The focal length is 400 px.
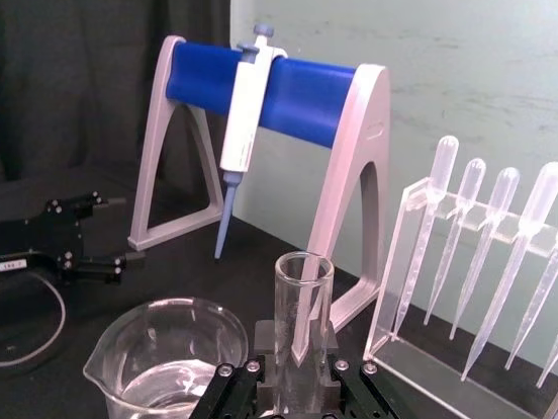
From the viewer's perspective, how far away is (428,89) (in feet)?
2.24

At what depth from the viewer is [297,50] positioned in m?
0.81

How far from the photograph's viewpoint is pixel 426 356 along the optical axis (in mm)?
410

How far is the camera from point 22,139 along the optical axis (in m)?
0.70

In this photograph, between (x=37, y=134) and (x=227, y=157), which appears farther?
(x=37, y=134)

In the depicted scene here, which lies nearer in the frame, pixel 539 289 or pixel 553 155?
pixel 539 289

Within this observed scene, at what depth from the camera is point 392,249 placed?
348 mm

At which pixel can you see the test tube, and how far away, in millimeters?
(301, 305), 129 millimeters

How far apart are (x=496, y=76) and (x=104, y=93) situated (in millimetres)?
690

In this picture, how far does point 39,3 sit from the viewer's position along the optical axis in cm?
63.6

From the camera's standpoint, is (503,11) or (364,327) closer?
(364,327)

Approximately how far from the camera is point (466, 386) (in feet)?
1.26

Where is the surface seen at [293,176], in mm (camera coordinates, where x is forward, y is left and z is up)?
(955, -34, 78)

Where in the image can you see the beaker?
[167, 365]

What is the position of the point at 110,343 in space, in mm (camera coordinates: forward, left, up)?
(249, 107, -86)

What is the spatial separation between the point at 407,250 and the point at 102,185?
0.57m

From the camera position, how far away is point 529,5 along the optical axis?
1.827ft

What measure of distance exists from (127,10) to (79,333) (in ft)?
1.98

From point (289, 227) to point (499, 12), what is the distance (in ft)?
2.06
